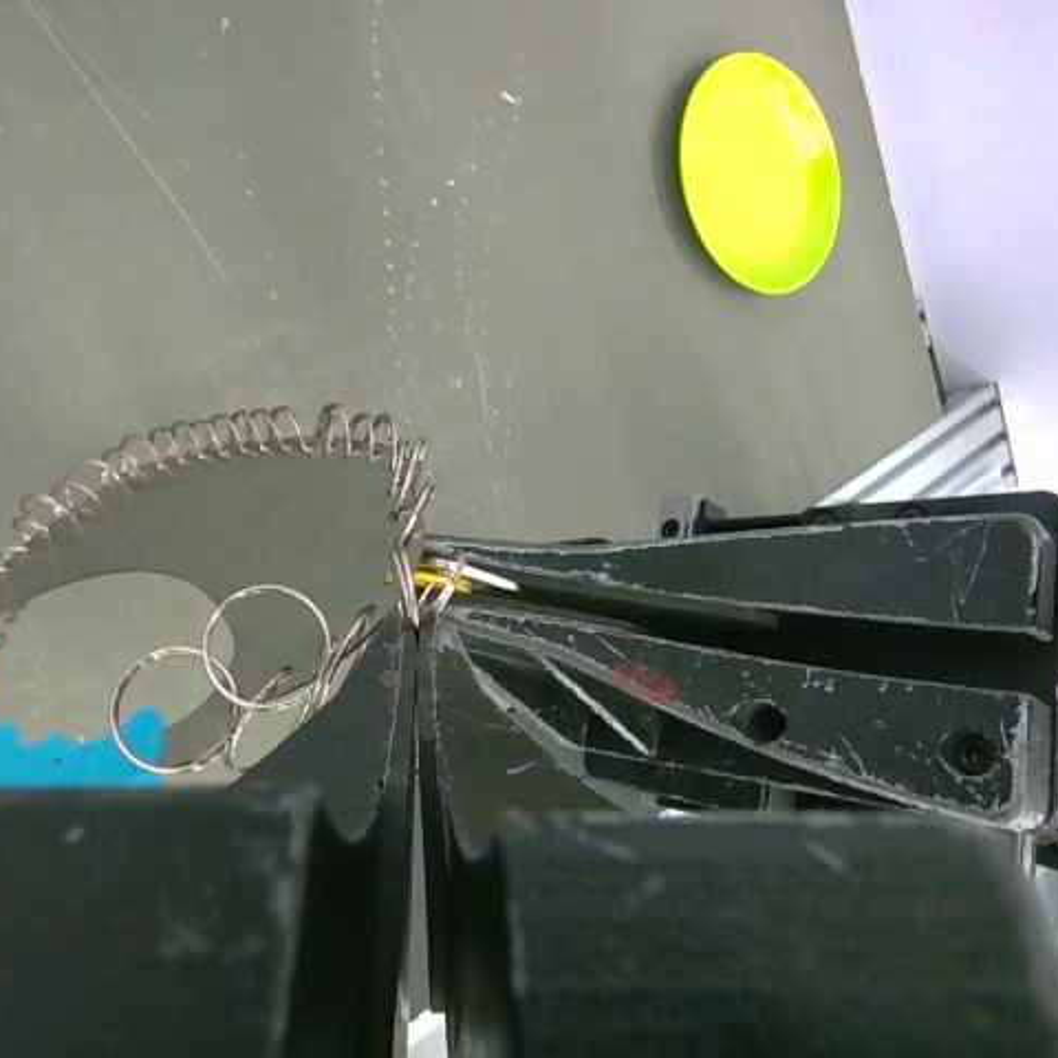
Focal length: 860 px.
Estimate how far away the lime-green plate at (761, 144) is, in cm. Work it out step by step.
Physical span ≈ 15.2 cm
Edges: (759, 54), (759, 292)
Span in pixels = 292 − 54 = 238 px
Depth = focal length × physical span ÷ span in pixels = 860 × 15.2 ÷ 238 = 54.9 cm
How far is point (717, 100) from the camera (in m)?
0.538
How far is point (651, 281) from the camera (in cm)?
52.6
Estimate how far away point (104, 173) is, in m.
0.373
